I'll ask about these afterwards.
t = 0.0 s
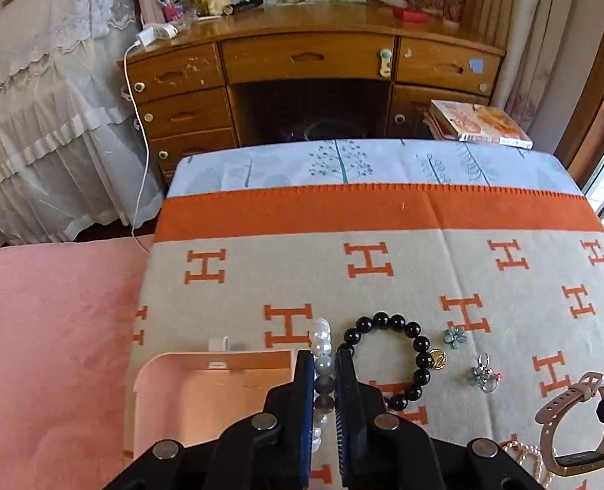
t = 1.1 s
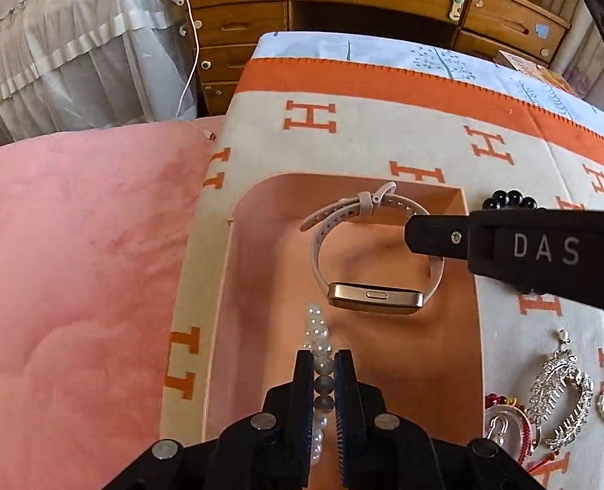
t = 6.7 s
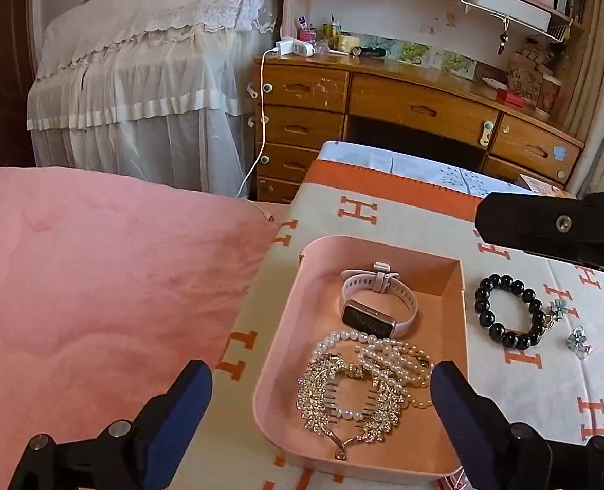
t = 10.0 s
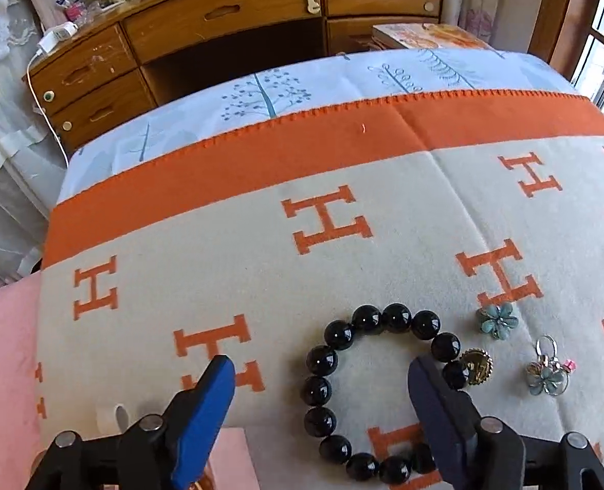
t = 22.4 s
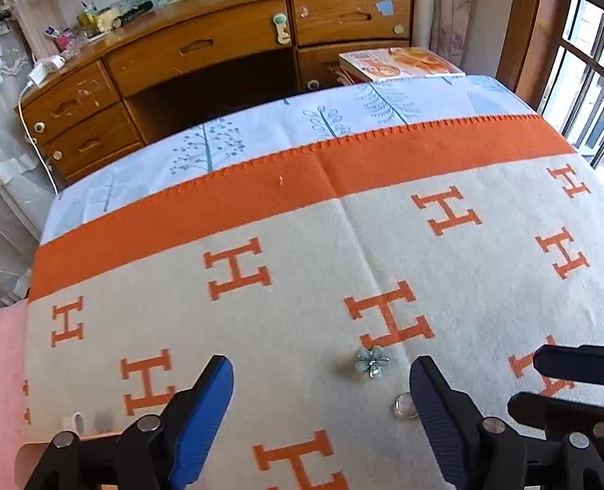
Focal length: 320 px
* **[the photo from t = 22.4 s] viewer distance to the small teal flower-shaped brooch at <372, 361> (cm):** 17.7
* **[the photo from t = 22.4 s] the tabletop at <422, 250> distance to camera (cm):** 22.0
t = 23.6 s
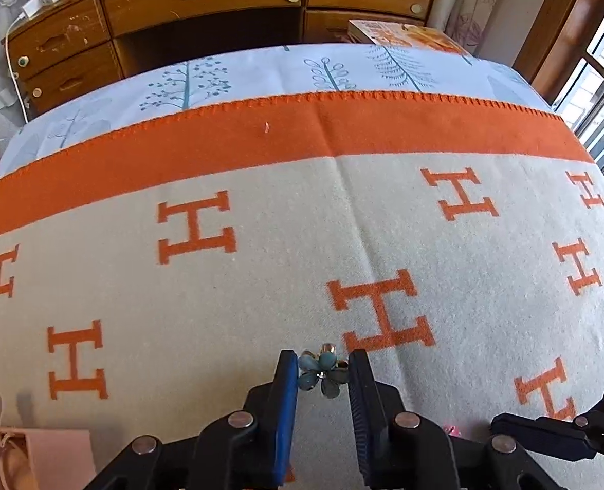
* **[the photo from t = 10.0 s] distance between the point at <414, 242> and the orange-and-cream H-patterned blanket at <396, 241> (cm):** 1.1
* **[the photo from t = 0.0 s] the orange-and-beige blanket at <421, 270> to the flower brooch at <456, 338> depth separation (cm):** 5.7
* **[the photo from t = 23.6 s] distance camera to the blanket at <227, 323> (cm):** 15.0
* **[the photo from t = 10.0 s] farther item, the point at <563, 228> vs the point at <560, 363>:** point at <563, 228>
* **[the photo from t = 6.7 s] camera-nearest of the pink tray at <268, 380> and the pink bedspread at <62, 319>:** pink tray
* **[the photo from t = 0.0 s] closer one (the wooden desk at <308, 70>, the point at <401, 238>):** point at <401, 238>
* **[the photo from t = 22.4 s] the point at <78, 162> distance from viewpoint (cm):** 82.2
